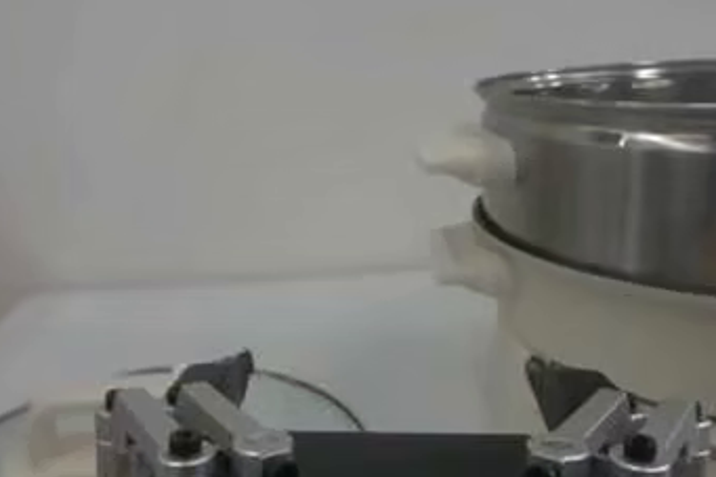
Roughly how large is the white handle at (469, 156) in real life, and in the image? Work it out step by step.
Real size ≈ 4.8 cm
Edge pixels: (418, 156), (515, 156)
Apparent size = 515 - 418 = 97 px
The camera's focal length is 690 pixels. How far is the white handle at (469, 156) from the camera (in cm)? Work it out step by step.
Distance from the camera = focal length · real size / apparent size = 690 · 4.8 / 97 = 34.1 cm
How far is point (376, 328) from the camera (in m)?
0.607
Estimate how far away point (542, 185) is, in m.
0.320
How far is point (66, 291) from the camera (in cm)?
73.4
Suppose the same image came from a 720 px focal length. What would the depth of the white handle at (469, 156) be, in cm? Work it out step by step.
Distance from the camera = focal length · real size / apparent size = 720 · 4.8 / 97 = 35.6 cm
